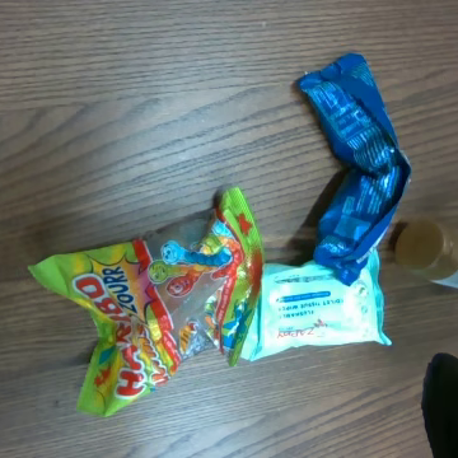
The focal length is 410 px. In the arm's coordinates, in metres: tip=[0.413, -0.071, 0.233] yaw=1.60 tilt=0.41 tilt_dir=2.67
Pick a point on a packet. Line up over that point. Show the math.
Packet: at (316, 312)
Going straight down, the gripper lands at: (141, 248)
Offset right in the picture ≈ 0.138 m
Offset up in the picture ≈ -0.055 m
Picture right, in the arm's axes = (cos(yaw), sin(yaw)) = (cos(1.60), sin(1.60)) = (-0.029, 1.000)
Picture up, in the arm's axes = (-sin(yaw), cos(yaw)) = (-1.000, -0.029)
Move = offset right * picture right + offset up * picture up = 0.138 * (-0.029, 1.000) + (-0.055) * (-1.000, -0.029) = (0.051, 0.140) m
Goal = tip + move = (0.413, -0.071) + (0.051, 0.140) = (0.464, 0.069) m
Length of the move = sqrt(0.051^2 + 0.140^2) = 0.149 m
Lined up to begin with (within 0.02 m)? 0.149 >= 0.02, so no
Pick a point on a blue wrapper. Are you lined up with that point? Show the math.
Blue wrapper: at (341, 89)
Going straight down, the gripper lands at: (141, 248)
Offset right in the picture ≈ 0.154 m
Offset up in the picture ≈ 0.120 m
Picture right, in the arm's axes = (cos(yaw), sin(yaw)) = (cos(1.60), sin(1.60)) = (-0.029, 1.000)
Picture up, in the arm's axes = (-sin(yaw), cos(yaw)) = (-1.000, -0.029)
Move = offset right * picture right + offset up * picture up = 0.154 * (-0.029, 1.000) + 0.120 * (-1.000, -0.029) = (-0.124, 0.151) m
Goal = tip + move = (0.413, -0.071) + (-0.124, 0.151) = (0.289, 0.080) m
Length of the move = sqrt((-0.124)^2 + 0.151^2) = 0.195 m
Lined up (within 0.02 m)? 0.195 >= 0.02, so no
